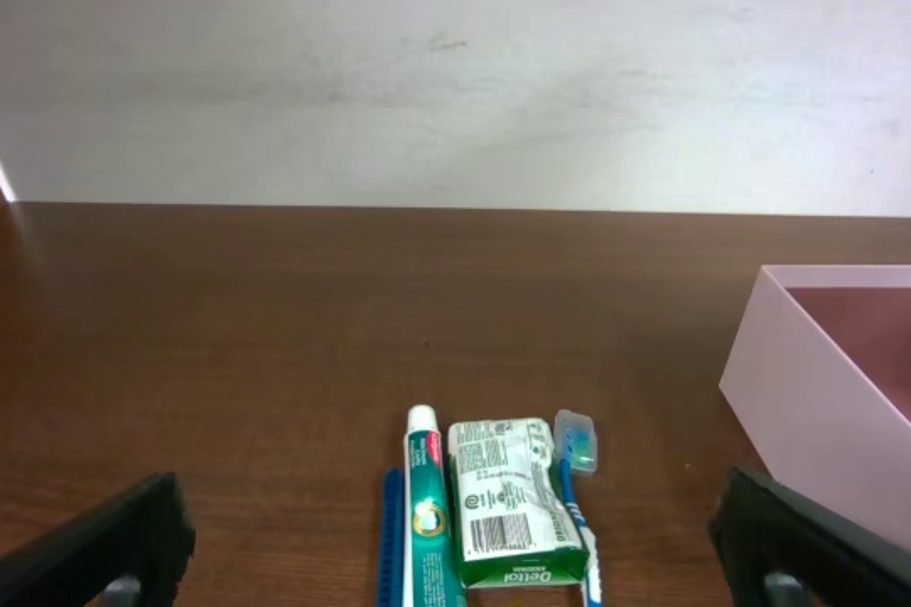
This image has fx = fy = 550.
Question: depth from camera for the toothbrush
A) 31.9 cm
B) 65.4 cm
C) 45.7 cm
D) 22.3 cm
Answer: A

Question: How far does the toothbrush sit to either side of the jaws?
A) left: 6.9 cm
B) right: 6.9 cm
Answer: B

